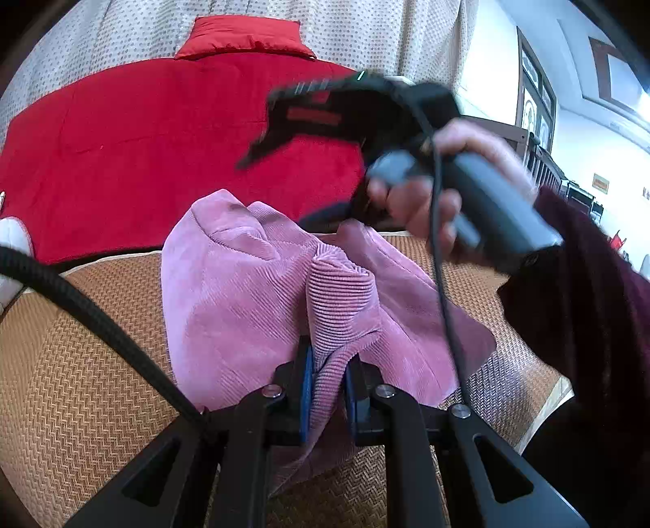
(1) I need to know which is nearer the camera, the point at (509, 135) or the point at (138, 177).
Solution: the point at (138, 177)
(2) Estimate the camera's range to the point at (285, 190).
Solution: 20.2 inches
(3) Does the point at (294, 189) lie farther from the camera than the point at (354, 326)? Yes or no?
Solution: yes
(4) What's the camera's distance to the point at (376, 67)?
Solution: 32.2 inches
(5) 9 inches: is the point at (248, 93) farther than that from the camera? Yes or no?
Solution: yes
